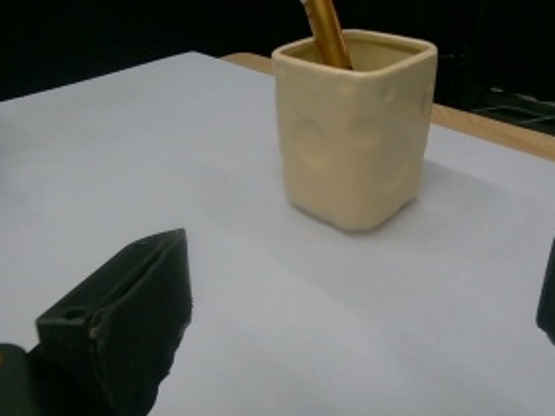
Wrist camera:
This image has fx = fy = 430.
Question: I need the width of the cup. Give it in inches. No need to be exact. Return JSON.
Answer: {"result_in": 4}

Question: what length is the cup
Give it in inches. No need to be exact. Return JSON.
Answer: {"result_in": 6}

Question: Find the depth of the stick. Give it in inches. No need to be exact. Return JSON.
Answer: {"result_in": 10}

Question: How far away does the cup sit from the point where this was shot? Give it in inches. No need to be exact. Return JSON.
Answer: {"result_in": 9}

